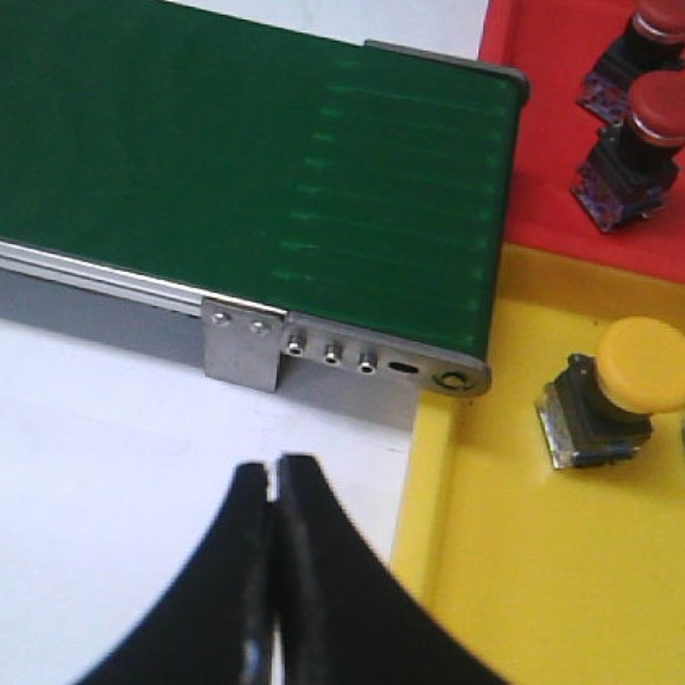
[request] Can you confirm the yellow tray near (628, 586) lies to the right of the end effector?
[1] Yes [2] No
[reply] 1
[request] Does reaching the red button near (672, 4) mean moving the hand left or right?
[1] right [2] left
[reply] 1
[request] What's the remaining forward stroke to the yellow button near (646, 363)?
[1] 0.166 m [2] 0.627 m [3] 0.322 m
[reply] 1
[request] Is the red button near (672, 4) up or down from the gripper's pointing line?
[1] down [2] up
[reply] 2
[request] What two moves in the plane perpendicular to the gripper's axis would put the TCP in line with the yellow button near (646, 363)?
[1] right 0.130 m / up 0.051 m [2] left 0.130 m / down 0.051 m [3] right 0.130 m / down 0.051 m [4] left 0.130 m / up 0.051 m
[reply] 3
